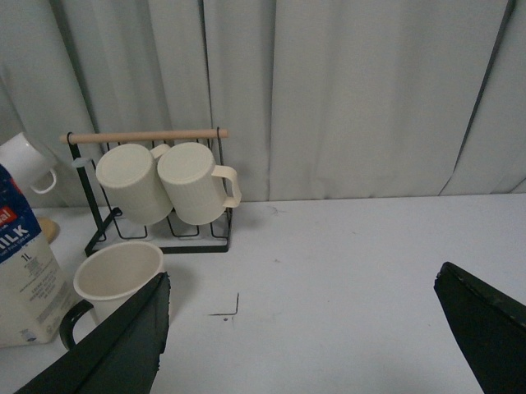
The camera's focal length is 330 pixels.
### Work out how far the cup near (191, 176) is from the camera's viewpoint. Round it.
41 cm

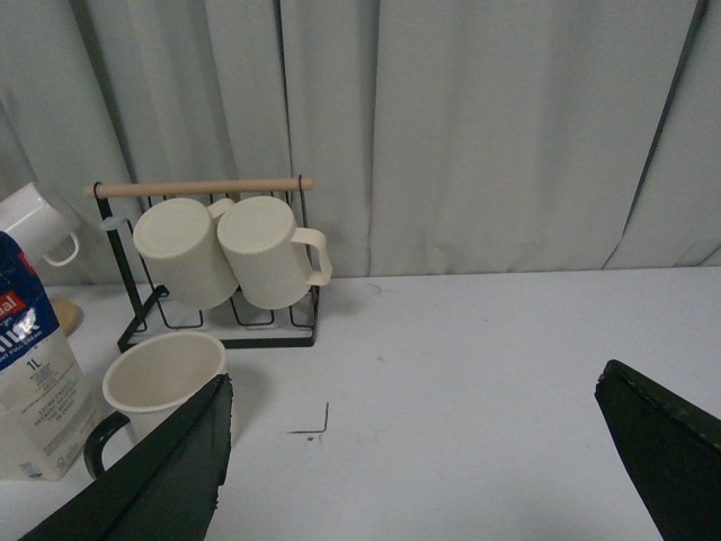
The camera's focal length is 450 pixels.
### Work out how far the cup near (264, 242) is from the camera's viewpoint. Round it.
42 cm

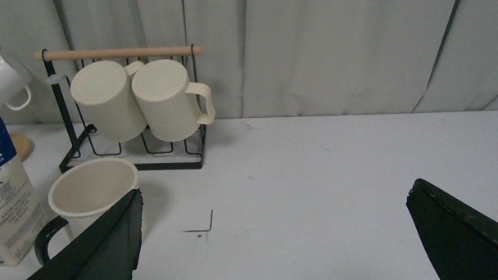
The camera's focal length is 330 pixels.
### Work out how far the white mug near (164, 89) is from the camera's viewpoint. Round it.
42 cm

